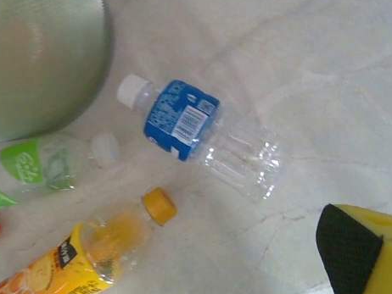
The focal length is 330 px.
Along the gripper's pointing direction, the blue bottle @ 181,119 lies ahead of the fingertips by 174 millimetres.
Measured against the claw, the blue bottle @ 181,119 lies right.
